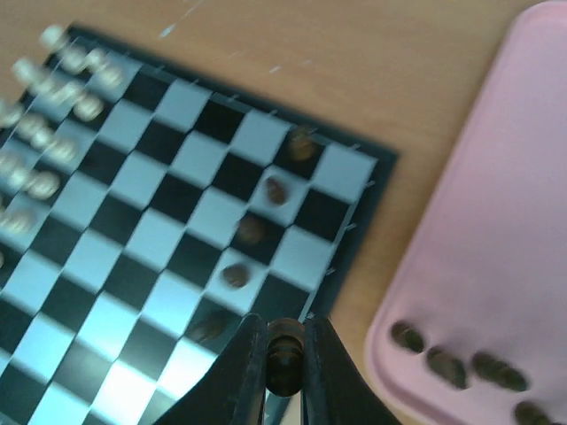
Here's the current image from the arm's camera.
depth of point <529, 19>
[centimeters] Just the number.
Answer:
26.2
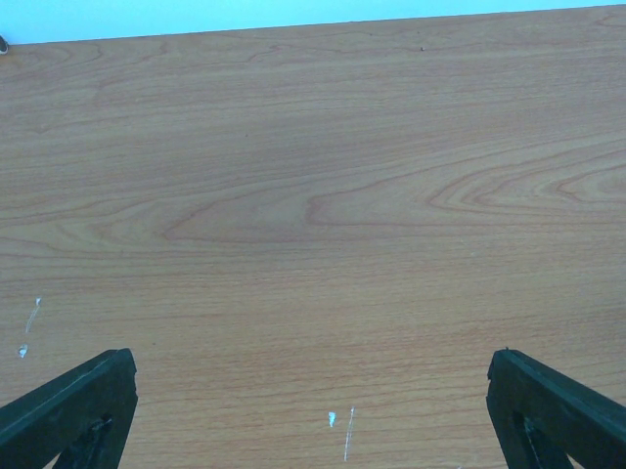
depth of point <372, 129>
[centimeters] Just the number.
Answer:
32.1
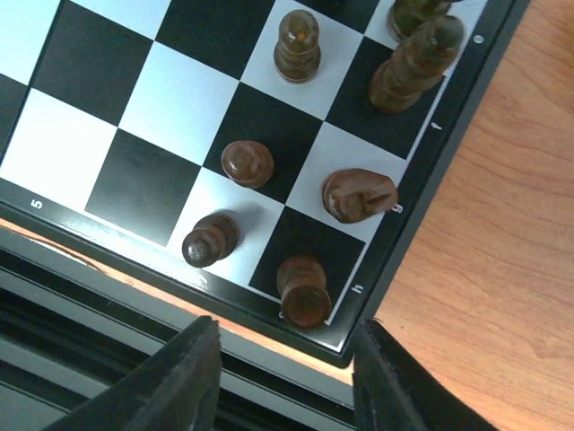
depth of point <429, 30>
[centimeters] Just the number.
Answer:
8.0
